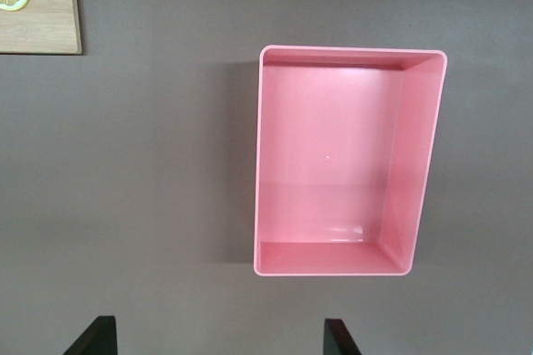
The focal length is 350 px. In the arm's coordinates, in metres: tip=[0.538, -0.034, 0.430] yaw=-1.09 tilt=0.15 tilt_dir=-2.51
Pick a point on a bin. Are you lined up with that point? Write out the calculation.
Bin: at (423, 159)
Spot straight below the gripper: (231, 163)
Gap right in the picture: about 0.272 m
Gap up in the picture: about 0.018 m
Picture right, in the arm's axes = (cos(yaw), sin(yaw)) = (cos(-1.09), sin(-1.09)) = (0.462, -0.887)
Picture up, in the arm's axes = (-sin(yaw), cos(yaw)) = (0.887, 0.462)
Move = gap right * picture right + gap up * picture up = 0.272 * (0.462, -0.887) + 0.018 * (0.887, 0.462) = (0.142, -0.233) m
New position = tip + move = (0.538, -0.034) + (0.142, -0.233) = (0.680, -0.267) m
Distance to move = sqrt(0.142^2 + (-0.233)^2) = 0.273 m
Lined up (within 0.02 m)? 0.273 >= 0.02, so no
